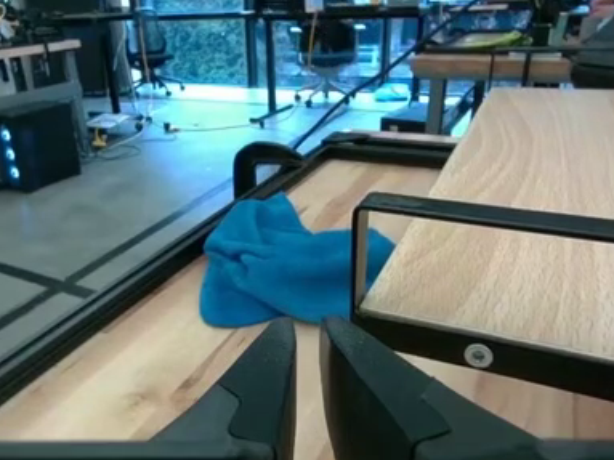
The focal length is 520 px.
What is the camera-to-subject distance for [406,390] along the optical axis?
72mm

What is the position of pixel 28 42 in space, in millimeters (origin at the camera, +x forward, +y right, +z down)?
(3247, -1821, -1227)

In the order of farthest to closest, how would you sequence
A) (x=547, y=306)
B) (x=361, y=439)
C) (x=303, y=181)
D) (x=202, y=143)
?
(x=202, y=143) → (x=303, y=181) → (x=547, y=306) → (x=361, y=439)

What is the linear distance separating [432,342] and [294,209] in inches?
17.52

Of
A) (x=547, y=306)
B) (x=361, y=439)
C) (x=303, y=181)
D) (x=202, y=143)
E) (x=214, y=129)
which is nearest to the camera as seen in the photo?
(x=361, y=439)

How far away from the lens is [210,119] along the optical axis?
4.741m

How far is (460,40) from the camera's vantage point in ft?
7.112

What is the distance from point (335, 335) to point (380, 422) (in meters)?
0.027

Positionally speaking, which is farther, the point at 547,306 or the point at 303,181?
the point at 303,181

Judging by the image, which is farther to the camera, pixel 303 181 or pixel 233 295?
pixel 303 181

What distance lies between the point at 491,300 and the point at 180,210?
281.0cm

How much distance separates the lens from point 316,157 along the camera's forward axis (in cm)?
77.6

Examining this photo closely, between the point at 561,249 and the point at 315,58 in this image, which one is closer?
the point at 561,249

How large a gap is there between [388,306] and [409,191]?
52.9 centimetres

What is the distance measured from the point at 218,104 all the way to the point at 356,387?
5384 millimetres

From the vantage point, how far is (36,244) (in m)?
2.509

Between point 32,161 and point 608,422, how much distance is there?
11.334 ft

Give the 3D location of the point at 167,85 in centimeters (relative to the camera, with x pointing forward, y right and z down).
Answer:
(543.5, -148.7, -152.8)

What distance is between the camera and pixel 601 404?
12.58 inches

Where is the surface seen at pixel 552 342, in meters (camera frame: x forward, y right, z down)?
(0.141, 0.064, 0.030)

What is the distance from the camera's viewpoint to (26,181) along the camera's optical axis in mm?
3151

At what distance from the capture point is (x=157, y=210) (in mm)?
2867

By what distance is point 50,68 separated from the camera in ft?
11.408
